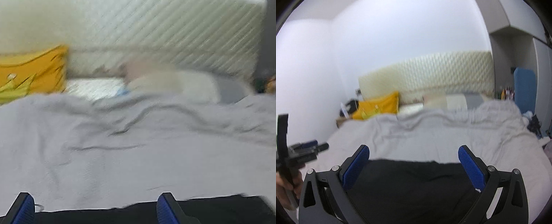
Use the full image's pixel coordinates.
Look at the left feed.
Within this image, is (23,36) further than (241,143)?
Yes

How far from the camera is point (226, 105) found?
89.3 centimetres

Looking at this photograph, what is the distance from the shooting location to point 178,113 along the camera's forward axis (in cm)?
77.1

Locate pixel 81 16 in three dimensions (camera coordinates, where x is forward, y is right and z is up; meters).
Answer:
(1.048, -0.268, 0.497)

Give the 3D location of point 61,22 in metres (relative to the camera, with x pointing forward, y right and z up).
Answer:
(1.041, -0.376, 0.476)

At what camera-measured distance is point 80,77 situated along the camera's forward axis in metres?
1.181

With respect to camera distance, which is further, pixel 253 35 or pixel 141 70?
pixel 253 35

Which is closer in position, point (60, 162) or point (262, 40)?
point (60, 162)

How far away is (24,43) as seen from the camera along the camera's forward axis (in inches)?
41.33

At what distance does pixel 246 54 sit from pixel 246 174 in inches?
35.27

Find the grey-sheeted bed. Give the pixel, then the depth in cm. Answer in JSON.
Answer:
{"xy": [64, 154], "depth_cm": 58.0}

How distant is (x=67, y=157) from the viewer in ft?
1.895

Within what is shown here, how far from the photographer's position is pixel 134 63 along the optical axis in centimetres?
111.0

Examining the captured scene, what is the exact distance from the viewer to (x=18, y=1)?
3.110ft

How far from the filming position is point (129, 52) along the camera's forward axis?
116.3 cm

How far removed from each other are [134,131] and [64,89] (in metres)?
0.470

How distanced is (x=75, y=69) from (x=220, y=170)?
0.891 metres

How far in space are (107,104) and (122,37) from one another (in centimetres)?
53.5
